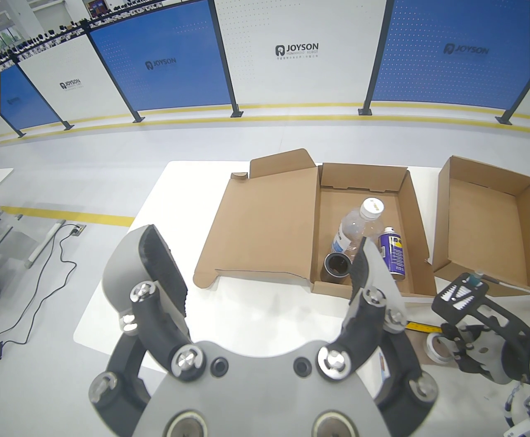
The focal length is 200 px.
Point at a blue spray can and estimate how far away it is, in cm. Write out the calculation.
Location: (393, 253)
Edge pixels: (387, 226), (396, 280)
Size in the image = sqrt((396 - 387)^2 + (280 - 226)^2) = 55 px
Physical size: about 11.7 cm
Distance from the camera = focal length * physical size / size in the image = 200 * 11.7 / 55 = 42.5 cm
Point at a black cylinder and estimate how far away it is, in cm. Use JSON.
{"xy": [336, 268], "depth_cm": 37.6}
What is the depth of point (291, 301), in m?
0.412
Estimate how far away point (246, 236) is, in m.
0.477
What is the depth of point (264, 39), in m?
1.786
